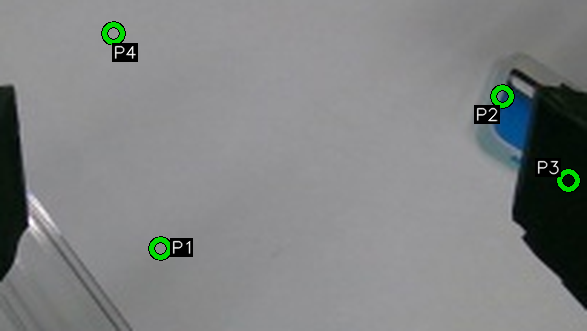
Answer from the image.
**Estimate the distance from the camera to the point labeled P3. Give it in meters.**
0.095

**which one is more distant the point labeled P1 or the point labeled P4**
point labeled P4

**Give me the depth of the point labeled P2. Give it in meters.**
0.355

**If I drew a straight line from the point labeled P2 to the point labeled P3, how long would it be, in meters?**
0.273

